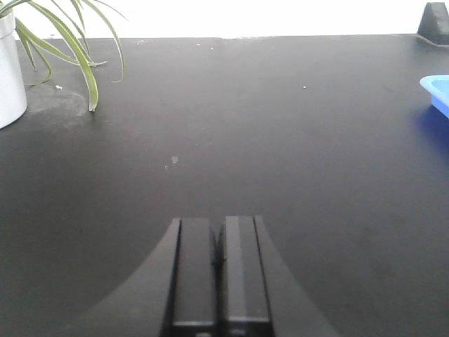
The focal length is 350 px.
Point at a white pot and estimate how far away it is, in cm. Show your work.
Position in the image: (12, 98)
Edges: (13, 15), (13, 121)
Apparent span = 121 - 15 = 106 px
Real span: about 13.4 cm
Distance from the camera = focal length * real span / apparent span = 350 * 13.4 / 106 = 44.2 cm
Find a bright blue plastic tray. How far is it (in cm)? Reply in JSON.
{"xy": [436, 84], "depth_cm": 50.8}
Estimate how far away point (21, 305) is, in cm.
24.9
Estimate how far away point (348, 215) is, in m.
0.320
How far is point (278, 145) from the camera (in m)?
0.417
